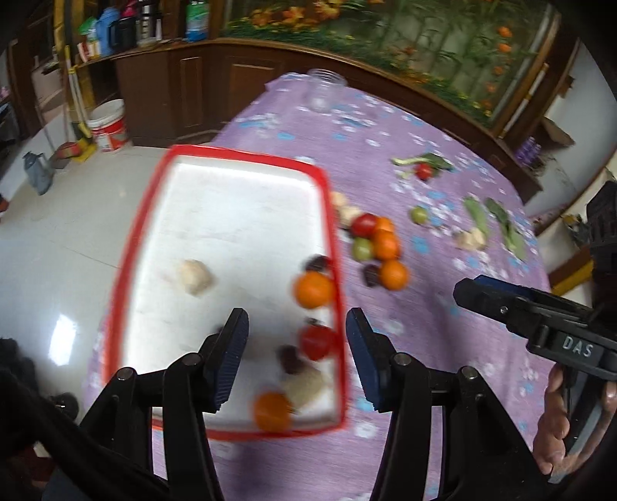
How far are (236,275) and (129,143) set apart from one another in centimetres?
183.5

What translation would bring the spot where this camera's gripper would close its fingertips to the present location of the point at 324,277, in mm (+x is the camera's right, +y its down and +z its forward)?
(27, -12, 93)

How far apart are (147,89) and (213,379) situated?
158.6cm

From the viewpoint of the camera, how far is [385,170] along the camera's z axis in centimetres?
38.6

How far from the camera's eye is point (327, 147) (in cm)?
38.2

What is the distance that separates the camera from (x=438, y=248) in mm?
319

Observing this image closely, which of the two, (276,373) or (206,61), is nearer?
(276,373)

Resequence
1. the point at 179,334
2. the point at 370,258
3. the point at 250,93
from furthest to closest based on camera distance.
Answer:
the point at 250,93 > the point at 370,258 > the point at 179,334

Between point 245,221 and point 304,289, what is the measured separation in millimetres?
104

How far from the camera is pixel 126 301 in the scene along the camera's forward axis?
17.5cm

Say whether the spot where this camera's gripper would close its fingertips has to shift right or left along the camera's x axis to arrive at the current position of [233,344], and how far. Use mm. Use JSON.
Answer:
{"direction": "left", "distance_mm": 26}

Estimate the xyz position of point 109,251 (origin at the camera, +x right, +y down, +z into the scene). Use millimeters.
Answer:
(-959, -8, 945)

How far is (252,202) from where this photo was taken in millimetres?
274

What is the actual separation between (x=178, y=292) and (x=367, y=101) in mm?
650

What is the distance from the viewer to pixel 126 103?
1.006 m

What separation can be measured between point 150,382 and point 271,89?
1.988ft

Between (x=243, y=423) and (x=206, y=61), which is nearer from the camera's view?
(x=243, y=423)

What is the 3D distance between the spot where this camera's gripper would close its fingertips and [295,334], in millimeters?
95

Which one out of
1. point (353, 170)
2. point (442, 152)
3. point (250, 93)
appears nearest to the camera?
point (353, 170)

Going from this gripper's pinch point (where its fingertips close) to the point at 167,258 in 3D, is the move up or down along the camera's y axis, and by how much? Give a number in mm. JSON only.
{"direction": "up", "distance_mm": 29}

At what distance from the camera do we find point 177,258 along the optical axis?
0.219m

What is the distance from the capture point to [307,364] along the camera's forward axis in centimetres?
19.9

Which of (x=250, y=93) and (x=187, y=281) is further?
(x=250, y=93)

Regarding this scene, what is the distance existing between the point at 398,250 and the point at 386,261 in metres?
0.019

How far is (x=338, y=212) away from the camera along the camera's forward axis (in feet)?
0.965

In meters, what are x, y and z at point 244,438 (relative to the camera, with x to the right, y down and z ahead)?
(-0.039, 0.141, 0.136)

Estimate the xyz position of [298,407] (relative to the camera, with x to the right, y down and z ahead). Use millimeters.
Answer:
(1, 125, 163)
